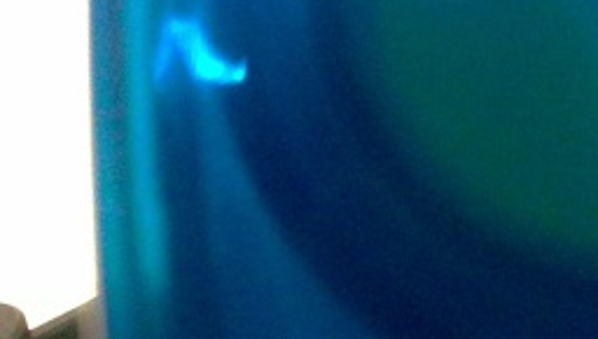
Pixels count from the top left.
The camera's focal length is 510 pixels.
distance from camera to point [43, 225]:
24 centimetres
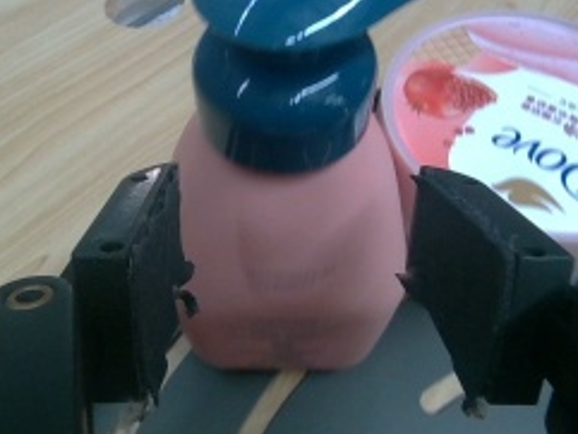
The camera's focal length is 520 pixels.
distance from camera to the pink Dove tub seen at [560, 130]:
17 centimetres
